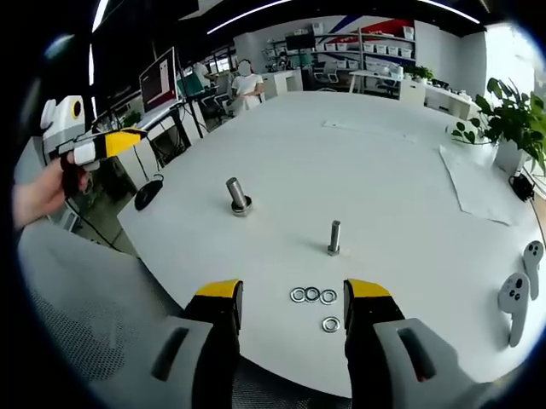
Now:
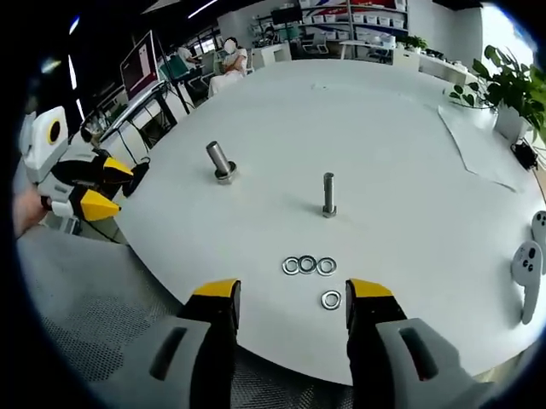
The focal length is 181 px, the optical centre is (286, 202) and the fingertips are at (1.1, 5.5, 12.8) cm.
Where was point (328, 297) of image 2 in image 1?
[328, 322]
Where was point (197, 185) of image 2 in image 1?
[212, 213]
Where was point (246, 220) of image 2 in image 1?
[259, 252]
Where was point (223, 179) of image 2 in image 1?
[239, 212]
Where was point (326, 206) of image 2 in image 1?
[331, 246]
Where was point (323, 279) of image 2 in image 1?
[325, 307]
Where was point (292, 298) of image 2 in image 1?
[297, 322]
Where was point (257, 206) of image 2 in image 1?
[269, 240]
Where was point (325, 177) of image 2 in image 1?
[333, 224]
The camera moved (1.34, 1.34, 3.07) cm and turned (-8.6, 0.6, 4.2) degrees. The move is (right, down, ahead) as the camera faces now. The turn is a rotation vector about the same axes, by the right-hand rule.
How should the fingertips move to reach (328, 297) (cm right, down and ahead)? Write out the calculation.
In image 1: (328, 322)
Lens distortion: too large to triangulate
Depth ≈ 14.9 cm
Right of the camera ≈ 4.0 cm
Down from the camera ≈ 8.9 cm
Offset = (right, down, depth) − fingertips = (4.0, 8.9, 14.9) − (1.1, 5.5, 12.8) = (2.9, 3.4, 2.1) cm
Between the fingers? no
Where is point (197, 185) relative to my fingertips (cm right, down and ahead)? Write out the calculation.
In image 1: (212, 213)
Lens distortion: too large to triangulate
Depth ≈ 28.3 cm
Right of the camera ≈ -15.3 cm
Down from the camera ≈ -3.0 cm
Offset = (right, down, depth) − fingertips = (-15.3, -3.0, 28.3) − (1.1, 5.5, 12.8) = (-16.4, -8.5, 15.5) cm
Between the fingers? no
